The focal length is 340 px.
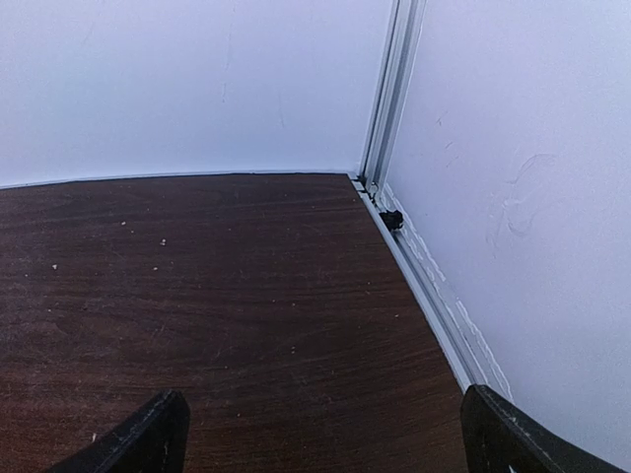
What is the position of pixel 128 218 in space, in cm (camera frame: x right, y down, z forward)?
(-20.0, -1.7, 31.1)

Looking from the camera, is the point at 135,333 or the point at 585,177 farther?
the point at 135,333

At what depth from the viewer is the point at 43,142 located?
13.12 inches

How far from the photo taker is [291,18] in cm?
33.5

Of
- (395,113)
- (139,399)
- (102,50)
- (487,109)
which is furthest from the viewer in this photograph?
(395,113)

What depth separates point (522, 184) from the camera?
234 mm

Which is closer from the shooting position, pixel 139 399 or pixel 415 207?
pixel 139 399

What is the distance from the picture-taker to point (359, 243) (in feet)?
1.085

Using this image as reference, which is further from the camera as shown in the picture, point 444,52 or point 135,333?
point 444,52

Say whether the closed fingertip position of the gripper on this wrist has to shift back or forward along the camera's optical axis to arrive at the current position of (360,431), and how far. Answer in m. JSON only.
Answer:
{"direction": "forward", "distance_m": 0.089}

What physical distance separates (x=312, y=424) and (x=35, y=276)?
271mm

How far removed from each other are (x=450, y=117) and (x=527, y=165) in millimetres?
120

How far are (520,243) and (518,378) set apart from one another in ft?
0.369

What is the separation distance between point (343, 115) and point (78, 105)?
35.2 cm

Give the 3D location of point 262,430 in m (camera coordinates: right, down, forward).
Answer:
(-0.034, 0.117, 0.174)

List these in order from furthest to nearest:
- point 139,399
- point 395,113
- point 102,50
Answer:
point 395,113, point 102,50, point 139,399

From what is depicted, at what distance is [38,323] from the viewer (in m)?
0.192

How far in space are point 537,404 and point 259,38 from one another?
0.459 meters

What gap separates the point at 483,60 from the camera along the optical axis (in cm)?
25.9

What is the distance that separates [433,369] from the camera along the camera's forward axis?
0.732 feet

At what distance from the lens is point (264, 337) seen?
22.9 cm

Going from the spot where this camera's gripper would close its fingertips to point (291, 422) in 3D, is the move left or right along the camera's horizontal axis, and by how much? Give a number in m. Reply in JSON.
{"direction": "left", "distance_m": 0.019}

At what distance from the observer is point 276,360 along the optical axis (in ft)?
0.707

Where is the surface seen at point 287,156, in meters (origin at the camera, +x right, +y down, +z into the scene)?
(-0.044, -0.105, 0.442)

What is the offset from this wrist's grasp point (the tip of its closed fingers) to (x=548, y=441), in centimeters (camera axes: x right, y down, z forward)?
(5.0, -0.8, -3.9)

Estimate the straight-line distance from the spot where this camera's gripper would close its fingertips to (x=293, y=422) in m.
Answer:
0.109

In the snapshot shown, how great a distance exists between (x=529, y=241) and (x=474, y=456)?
0.199 metres
